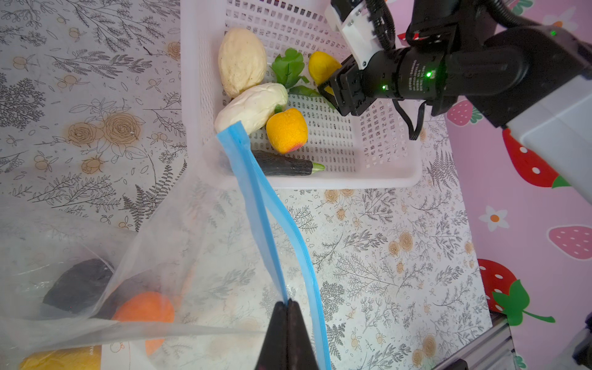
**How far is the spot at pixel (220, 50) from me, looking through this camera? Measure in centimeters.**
28.9 cm

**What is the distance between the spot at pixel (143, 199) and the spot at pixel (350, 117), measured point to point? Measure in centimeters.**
39.2 cm

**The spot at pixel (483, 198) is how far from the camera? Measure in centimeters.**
57.0 cm

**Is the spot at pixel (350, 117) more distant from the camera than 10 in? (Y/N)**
Y

